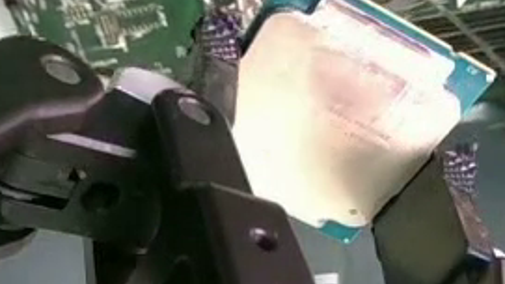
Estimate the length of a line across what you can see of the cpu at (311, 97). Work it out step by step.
Real size ≈ 4.2 cm
Endpoints: (241, 58), (423, 160)
Size in the image = √((423 - 241)² + (160 - 58)²) = 209 px
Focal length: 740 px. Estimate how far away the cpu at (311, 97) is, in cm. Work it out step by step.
Depth = focal length · real size / size in the image = 740 · 4.2 / 209 = 14.9 cm
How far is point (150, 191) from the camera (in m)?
0.108
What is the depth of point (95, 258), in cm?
11.0
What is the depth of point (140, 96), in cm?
11.8
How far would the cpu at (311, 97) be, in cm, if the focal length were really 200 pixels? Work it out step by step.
Depth = focal length · real size / size in the image = 200 · 4.2 / 209 = 4.0 cm
